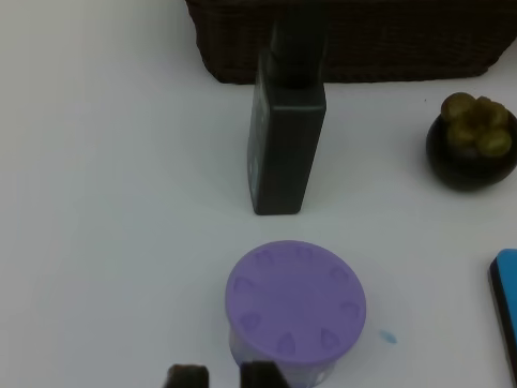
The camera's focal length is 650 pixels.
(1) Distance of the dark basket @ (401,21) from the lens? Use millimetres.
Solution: Approx. 463 millimetres.
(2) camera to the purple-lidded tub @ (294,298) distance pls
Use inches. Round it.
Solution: Approx. 14 inches.
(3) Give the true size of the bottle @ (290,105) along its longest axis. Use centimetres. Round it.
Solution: Approx. 14 centimetres.
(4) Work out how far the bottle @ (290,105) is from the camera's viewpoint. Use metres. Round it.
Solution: Approx. 0.37 metres.
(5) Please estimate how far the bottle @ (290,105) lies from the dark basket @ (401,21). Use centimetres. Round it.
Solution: Approx. 15 centimetres.
